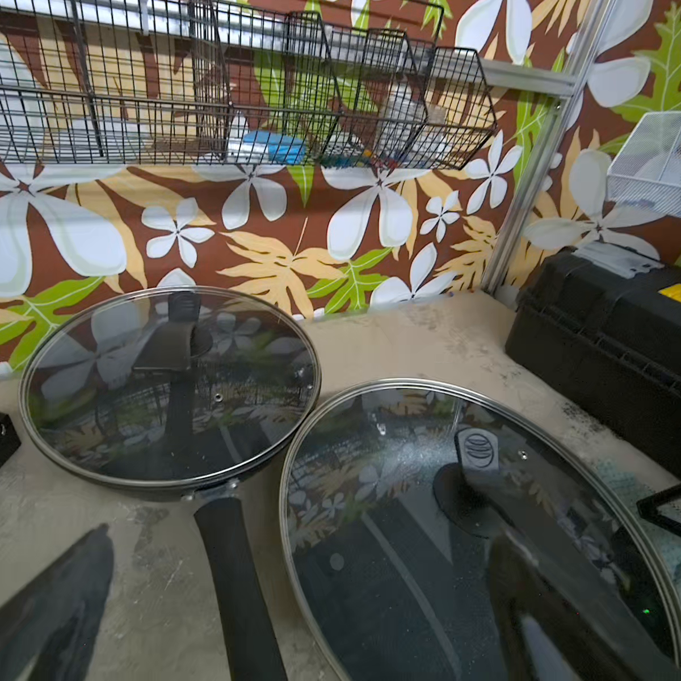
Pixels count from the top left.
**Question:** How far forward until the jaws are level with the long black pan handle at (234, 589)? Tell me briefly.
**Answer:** Approximately 3.3 inches.

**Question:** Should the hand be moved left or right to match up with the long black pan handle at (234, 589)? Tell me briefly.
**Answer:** The long black pan handle at (234, 589)? left.

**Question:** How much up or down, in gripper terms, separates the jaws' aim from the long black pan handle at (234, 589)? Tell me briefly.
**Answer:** Approximately 6.0 inches down.

